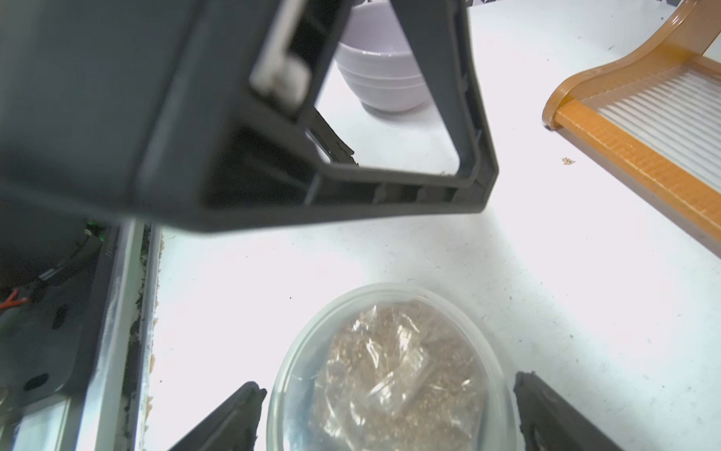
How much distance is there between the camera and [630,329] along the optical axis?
0.480ft

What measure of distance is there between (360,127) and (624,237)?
22.3 cm

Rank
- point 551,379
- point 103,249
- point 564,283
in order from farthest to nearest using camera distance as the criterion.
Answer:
1. point 103,249
2. point 564,283
3. point 551,379

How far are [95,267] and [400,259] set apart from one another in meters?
0.201

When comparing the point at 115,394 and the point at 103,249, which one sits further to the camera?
the point at 103,249

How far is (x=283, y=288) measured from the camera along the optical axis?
0.175 metres

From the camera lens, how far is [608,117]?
246 millimetres

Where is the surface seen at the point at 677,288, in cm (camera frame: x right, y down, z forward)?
(19.8, 3.6, 15.7)

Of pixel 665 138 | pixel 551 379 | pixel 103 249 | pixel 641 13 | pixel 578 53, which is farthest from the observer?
pixel 641 13

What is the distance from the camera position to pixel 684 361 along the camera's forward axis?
135 mm

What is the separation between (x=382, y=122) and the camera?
266 mm

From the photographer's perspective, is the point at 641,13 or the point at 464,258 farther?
the point at 641,13

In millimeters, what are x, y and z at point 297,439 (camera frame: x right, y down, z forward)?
(-26, 83, 110)

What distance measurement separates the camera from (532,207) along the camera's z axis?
199mm

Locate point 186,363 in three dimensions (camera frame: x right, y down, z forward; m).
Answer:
(-0.099, 0.074, 0.154)

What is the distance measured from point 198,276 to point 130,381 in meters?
0.062

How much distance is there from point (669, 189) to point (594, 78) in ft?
0.393

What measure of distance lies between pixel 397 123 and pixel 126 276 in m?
0.244

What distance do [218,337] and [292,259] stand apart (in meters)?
0.061

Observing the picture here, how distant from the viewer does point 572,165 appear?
220 mm

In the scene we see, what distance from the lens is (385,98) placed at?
239 mm

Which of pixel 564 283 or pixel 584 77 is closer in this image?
pixel 564 283

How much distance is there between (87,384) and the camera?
14.6 cm
